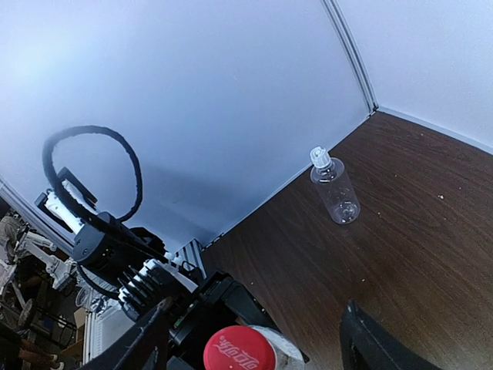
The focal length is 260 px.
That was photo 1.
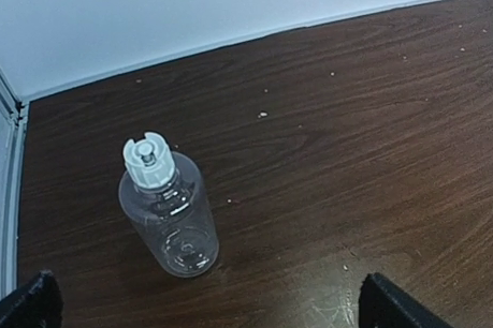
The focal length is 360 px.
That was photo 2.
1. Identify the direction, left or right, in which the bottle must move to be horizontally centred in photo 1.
Left.
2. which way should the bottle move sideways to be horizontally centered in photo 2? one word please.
Right.
